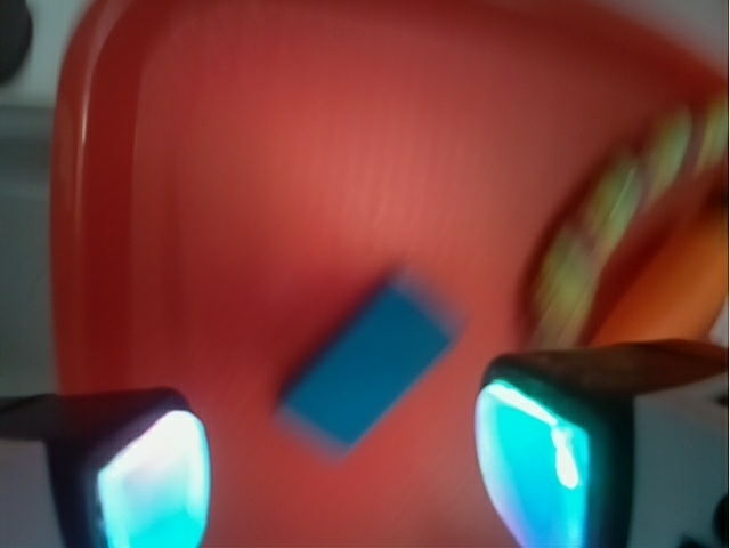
Distance of the spot at pixel (96, 138) from the lens? Round it. Use a full sentence.
The spot at pixel (96, 138) lies at roughly 11 cm from the camera.
Along the viewing direction, how far away is the block near (367, 371)? Round it. Use a full sentence.
In this image, the depth of the block near (367, 371) is roughly 13 cm.
What's the depth of the spot at pixel (47, 110) in this frame? Round it. Use a full sentence.
In camera coordinates, the spot at pixel (47, 110) has a depth of 11 cm.
